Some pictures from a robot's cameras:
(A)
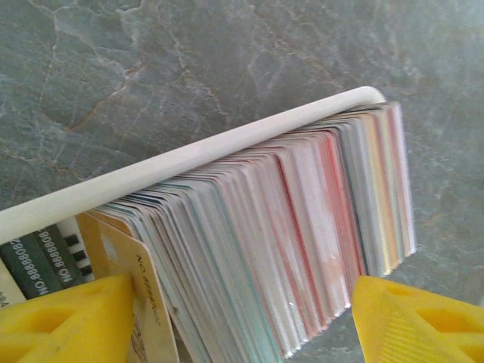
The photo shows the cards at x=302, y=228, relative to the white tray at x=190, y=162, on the right.
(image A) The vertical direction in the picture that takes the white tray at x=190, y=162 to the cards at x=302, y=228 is down.
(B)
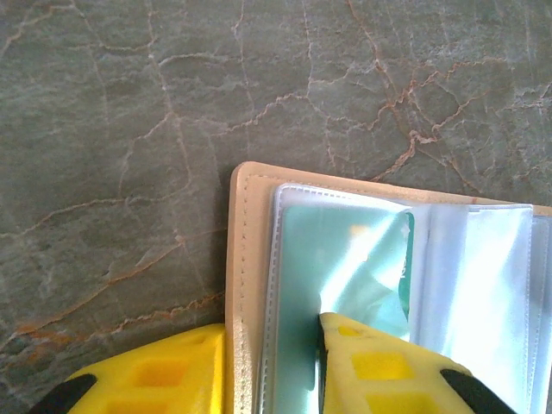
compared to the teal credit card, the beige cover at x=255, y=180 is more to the left in this shot.
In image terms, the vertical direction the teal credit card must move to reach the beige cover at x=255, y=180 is up.
